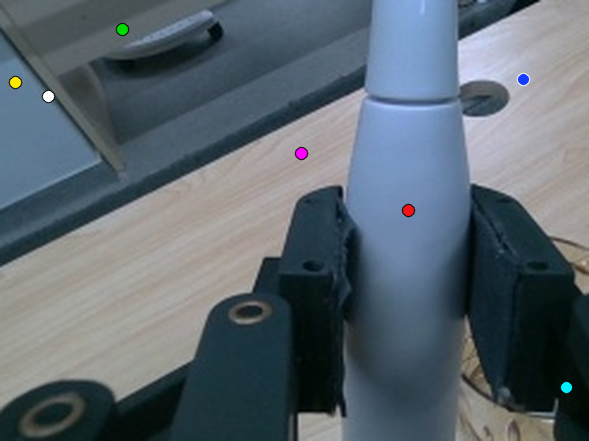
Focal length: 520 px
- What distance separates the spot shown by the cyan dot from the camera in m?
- 0.070 m
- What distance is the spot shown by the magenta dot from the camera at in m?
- 0.445 m
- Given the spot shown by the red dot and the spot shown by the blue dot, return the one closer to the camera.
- The spot shown by the red dot
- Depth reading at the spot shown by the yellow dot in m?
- 1.294 m
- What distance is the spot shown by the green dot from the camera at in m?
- 1.321 m
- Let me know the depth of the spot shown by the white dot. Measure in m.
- 1.345 m
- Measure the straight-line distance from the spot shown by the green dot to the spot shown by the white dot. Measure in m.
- 0.248 m
